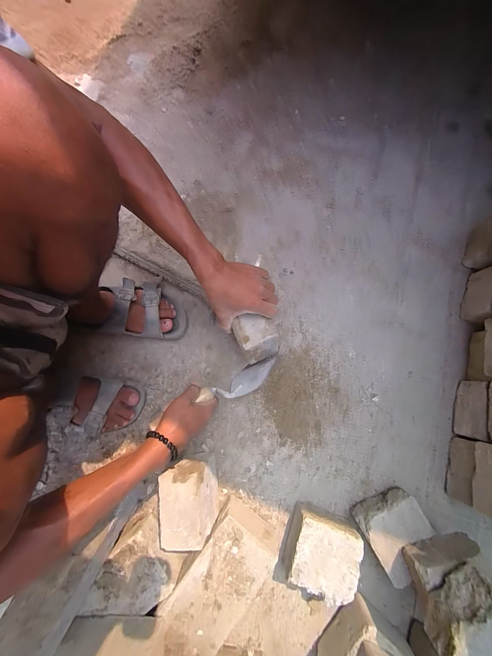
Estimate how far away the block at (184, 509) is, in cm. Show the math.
Edges: (187, 458), (190, 552)
Actual size ≈ 16.1 cm
Size in pixels = √((190 − 187)² + (552 − 458)²) = 94 px
Focal length ≈ 240 px
Distance from the camera = focal length × actual size ÷ size in pixels = 240 × 16.1 ÷ 94 = 41.1 cm
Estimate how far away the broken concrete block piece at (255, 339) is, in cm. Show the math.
Edges: (245, 313), (265, 359)
Actual size ≈ 8.9 cm
Size in pixels = √((265 − 245)² + (359 − 313)²) = 50 px
Distance from the camera = focal length × actual size ÷ size in pixels = 240 × 8.9 ÷ 50 = 42.7 cm
